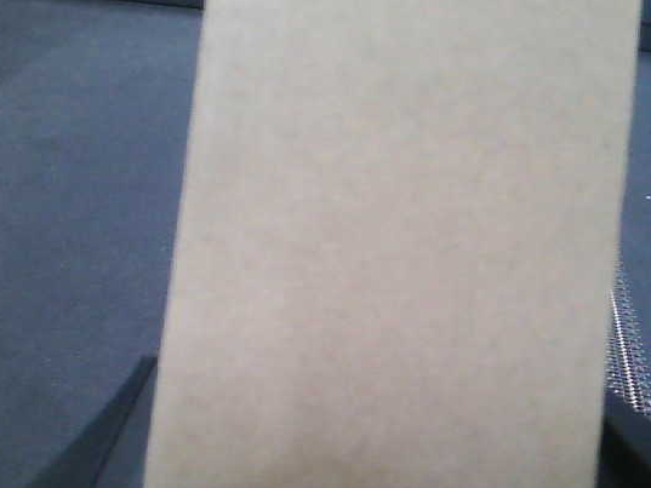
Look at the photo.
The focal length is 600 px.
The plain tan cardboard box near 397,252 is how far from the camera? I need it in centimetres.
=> 7.4 centimeters
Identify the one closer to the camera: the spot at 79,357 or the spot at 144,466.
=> the spot at 144,466
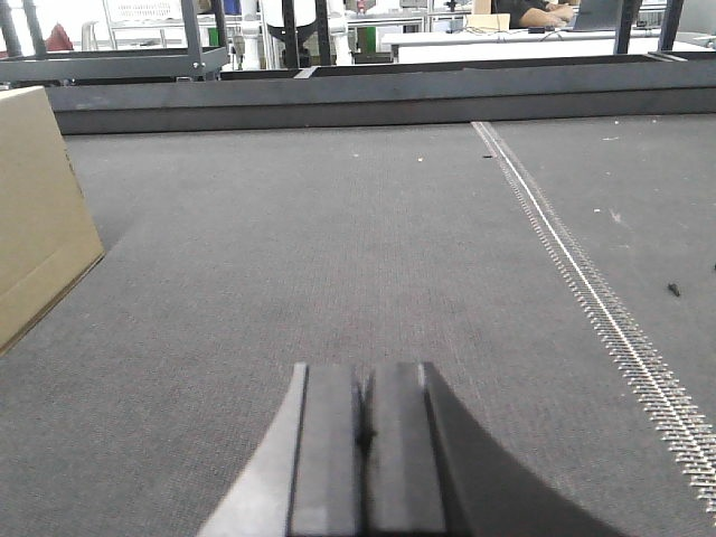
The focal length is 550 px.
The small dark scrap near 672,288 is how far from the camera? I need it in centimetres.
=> 41.6 centimeters
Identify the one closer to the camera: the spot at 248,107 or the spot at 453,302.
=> the spot at 453,302
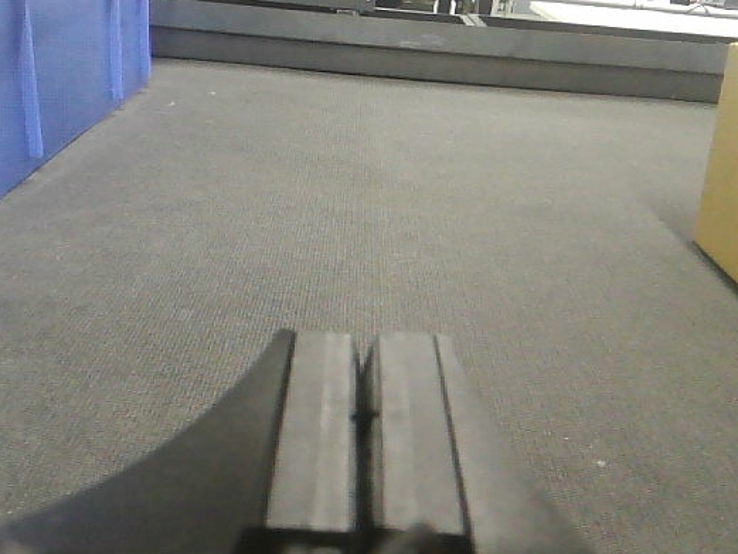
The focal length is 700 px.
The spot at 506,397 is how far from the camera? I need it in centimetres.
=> 34.2 centimeters
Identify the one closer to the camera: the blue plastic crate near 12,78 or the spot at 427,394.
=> the spot at 427,394
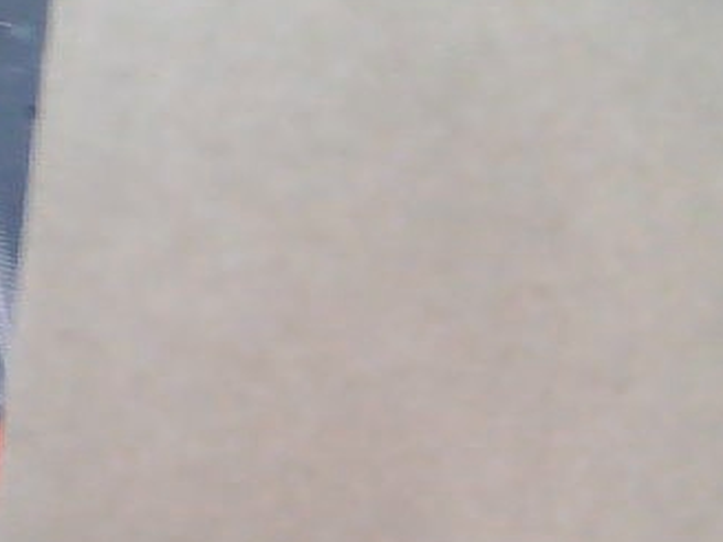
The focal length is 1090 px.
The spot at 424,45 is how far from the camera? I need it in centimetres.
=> 7.6 centimeters
